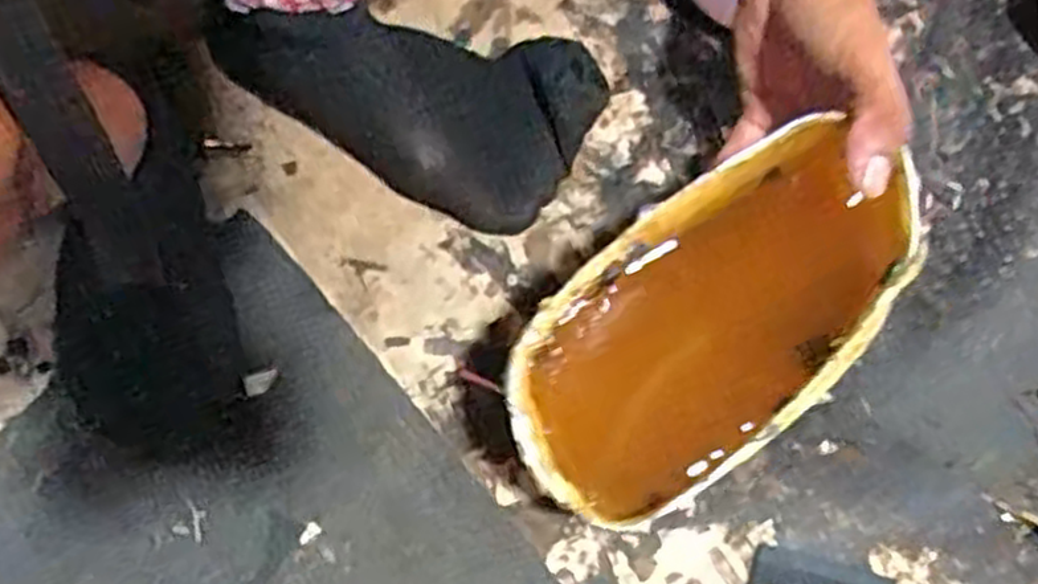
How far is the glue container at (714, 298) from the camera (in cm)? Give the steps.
Opposite edges: (530, 477), (909, 155)
True span ≈ 22.8 cm
Span in the image = √((909 − 530)² + (477 − 155)²) = 497 px
Focal length ≈ 940 px
Depth = focal length × true span ÷ span in the image = 940 × 22.8 ÷ 497 = 43.1 cm
